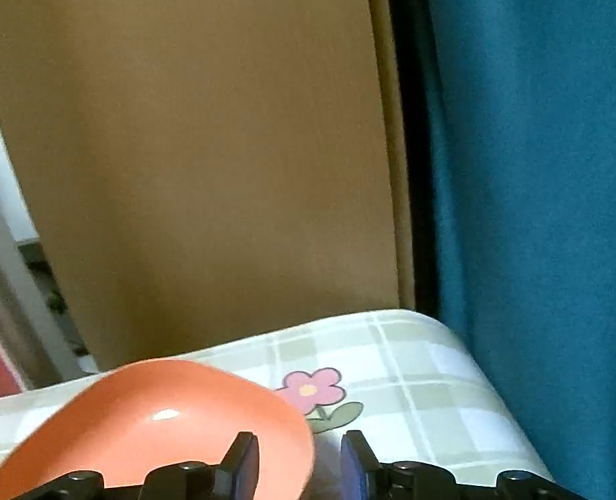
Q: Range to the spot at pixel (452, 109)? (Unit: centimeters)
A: 25.3 cm
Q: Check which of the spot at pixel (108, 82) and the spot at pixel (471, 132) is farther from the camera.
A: The spot at pixel (108, 82)
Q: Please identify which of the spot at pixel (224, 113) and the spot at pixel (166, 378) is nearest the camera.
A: The spot at pixel (166, 378)
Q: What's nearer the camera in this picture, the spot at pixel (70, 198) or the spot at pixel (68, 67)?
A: The spot at pixel (68, 67)
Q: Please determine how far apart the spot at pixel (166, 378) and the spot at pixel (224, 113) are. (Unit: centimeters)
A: 15.7 cm
